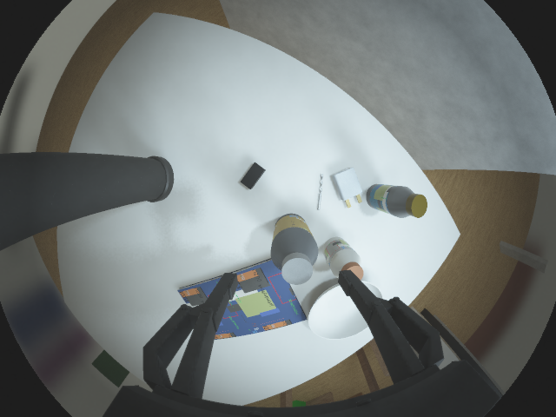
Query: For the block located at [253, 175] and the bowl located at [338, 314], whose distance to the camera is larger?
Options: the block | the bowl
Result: the bowl
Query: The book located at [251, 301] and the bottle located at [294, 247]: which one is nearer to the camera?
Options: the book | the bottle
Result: the bottle
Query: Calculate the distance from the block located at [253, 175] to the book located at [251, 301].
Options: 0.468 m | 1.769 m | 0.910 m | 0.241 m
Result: 0.241 m
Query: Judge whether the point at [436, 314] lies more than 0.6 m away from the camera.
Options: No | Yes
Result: Yes
